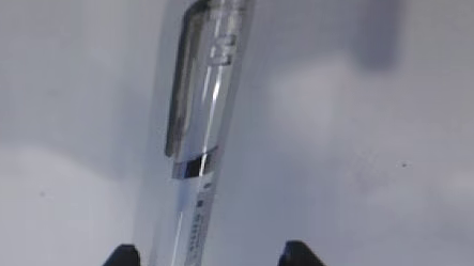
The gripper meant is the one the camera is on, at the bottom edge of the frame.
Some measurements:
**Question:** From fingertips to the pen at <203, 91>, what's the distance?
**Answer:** 4.4 centimetres

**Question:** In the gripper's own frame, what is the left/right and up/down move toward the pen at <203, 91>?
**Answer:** right 0.1 centimetres; up 3.0 centimetres

